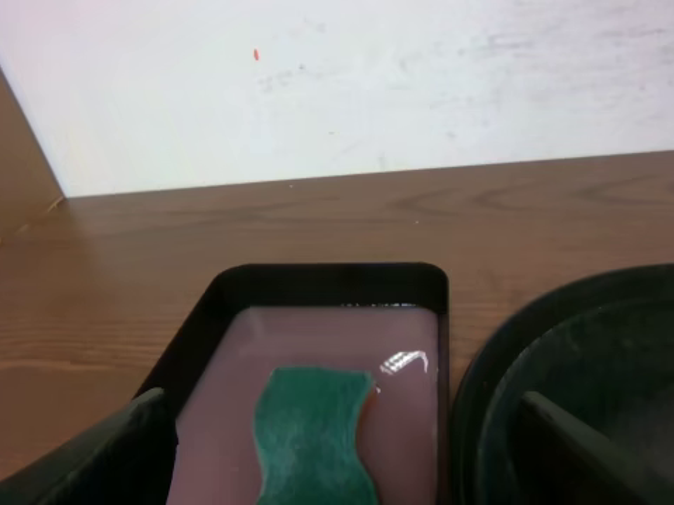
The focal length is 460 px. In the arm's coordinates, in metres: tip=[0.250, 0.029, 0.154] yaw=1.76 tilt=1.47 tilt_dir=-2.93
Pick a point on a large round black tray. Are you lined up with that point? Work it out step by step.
Large round black tray: pixel (621, 288)
Spot straight below the gripper: below the picture
Offset right in the picture ~ 0.192 m
Offset up in the picture ~ 0.214 m
Picture right, in the arm's axes = (cos(yaw), sin(yaw)) = (cos(1.76), sin(1.76)) = (-0.188, 0.982)
Picture up, in the arm's axes = (-sin(yaw), cos(yaw)) = (-0.982, -0.188)
Move = offset right * picture right + offset up * picture up = 0.192 * (-0.188, 0.982) + 0.214 * (-0.982, -0.188) = (-0.246, 0.148) m
Goal = tip + move = (0.250, 0.029) + (-0.246, 0.148) = (0.004, 0.177) m
Length of the move = sqrt((-0.246)**2 + 0.148**2) = 0.287 m
Lined up (within 0.02 m)? 0.287 >= 0.02, so no
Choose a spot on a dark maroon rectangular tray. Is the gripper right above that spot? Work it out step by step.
Dark maroon rectangular tray: pixel (312, 330)
Spot straight below the gripper: below the picture
Offset right in the picture ~ -0.045 m
Offset up in the picture ~ 0.214 m
Picture right, in the arm's axes = (cos(yaw), sin(yaw)) = (cos(1.76), sin(1.76)) = (-0.188, 0.982)
Picture up, in the arm's axes = (-sin(yaw), cos(yaw)) = (-0.982, -0.188)
Move = offset right * picture right + offset up * picture up = -0.045 * (-0.188, 0.982) + 0.214 * (-0.982, -0.188) = (-0.202, -0.084) m
Goal = tip + move = (0.250, 0.029) + (-0.202, -0.084) = (0.048, -0.055) m
Length of the move = sqrt((-0.202)**2 + (-0.084)**2) = 0.219 m
Lined up (within 0.02 m)? 0.219 >= 0.02, so no
